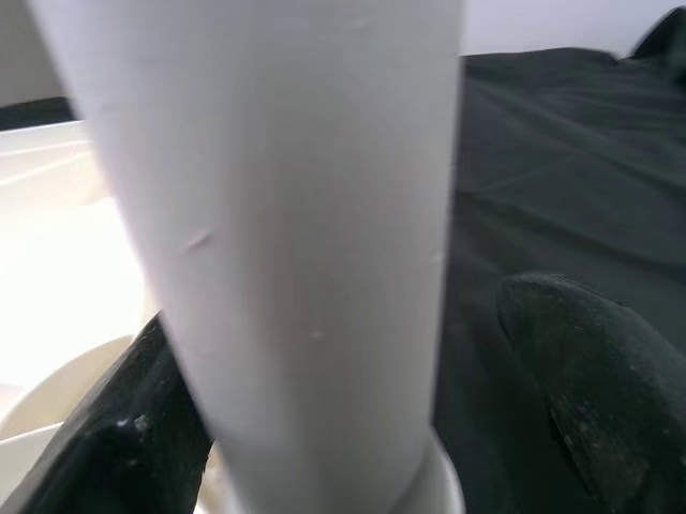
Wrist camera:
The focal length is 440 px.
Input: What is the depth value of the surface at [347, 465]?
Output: Approximately 6.5 cm
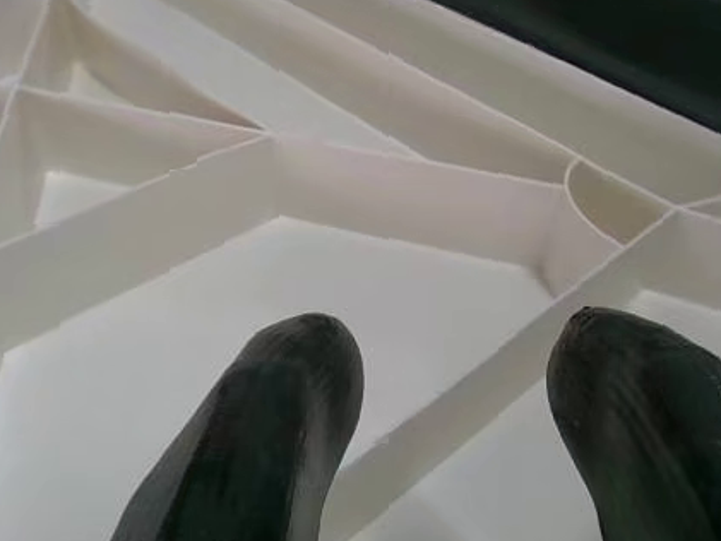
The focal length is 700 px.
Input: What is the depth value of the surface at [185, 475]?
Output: Approximately 6.4 cm
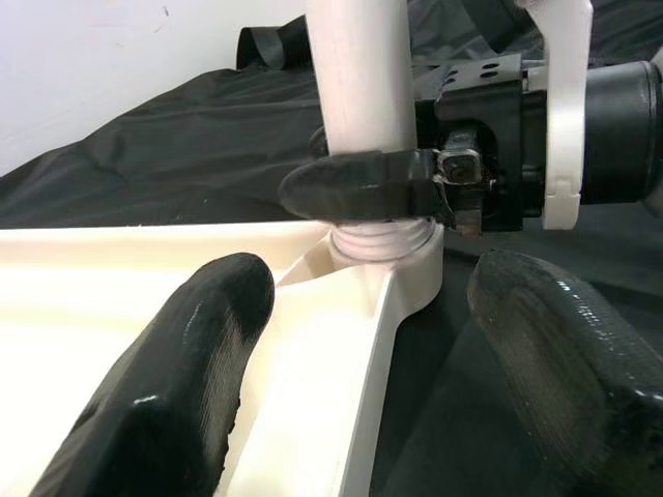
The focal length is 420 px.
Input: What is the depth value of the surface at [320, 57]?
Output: Approximately 13.9 cm
